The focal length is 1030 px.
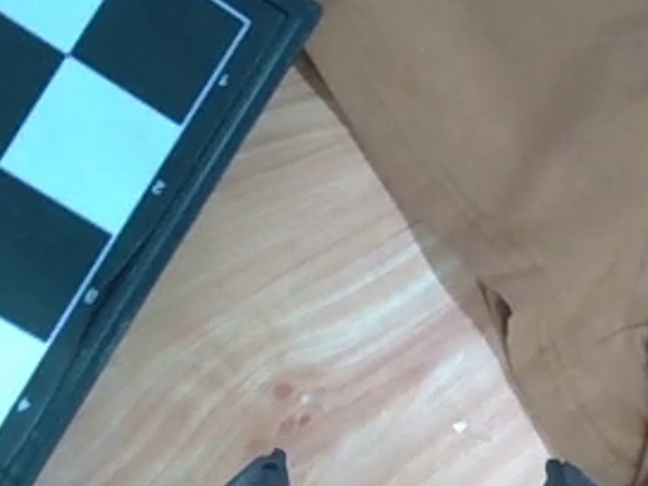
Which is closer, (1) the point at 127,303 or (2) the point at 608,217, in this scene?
(1) the point at 127,303

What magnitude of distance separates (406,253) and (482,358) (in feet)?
0.138

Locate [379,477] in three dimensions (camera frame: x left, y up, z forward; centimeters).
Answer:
(-1.8, -7.5, 32.4)

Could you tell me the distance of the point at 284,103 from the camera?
32.3 centimetres

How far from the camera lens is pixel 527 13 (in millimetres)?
333

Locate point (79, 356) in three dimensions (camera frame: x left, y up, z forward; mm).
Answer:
(67, -32, 292)

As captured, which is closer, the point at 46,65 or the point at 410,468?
the point at 46,65

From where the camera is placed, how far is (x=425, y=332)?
327 mm

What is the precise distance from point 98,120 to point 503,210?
12.6 cm

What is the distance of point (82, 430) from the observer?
312 mm

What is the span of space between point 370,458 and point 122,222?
10.6cm

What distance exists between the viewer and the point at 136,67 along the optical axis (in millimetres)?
297

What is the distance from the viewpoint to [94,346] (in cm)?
29.3

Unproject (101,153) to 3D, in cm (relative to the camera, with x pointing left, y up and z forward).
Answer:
(6.0, 2.4, 29.5)

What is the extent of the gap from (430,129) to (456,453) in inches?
4.09

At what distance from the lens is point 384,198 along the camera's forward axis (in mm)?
327

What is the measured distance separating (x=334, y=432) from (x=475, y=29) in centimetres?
13.4

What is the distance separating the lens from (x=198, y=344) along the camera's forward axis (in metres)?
0.317

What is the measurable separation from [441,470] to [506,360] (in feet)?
0.136

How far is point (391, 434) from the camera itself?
1.066ft
